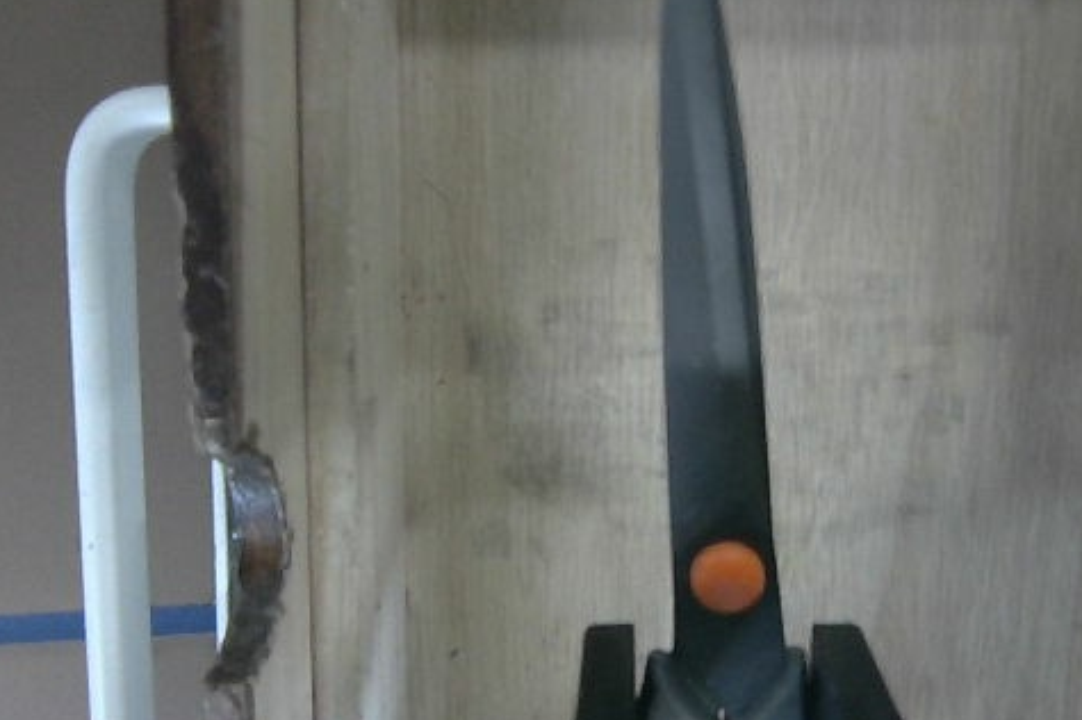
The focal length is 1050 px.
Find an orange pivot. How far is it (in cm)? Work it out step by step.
Position in the image: (727, 575)
Edges: (691, 577), (766, 577)
Size in pixels = 766 - 691 = 75 px
Actual size ~ 1.0 cm
Distance from the camera = focal length * actual size / size in pixels = 1050 * 1.0 / 75 = 14.0 cm
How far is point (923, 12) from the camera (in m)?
0.229
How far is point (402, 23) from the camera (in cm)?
22.0
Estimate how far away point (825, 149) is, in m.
0.231
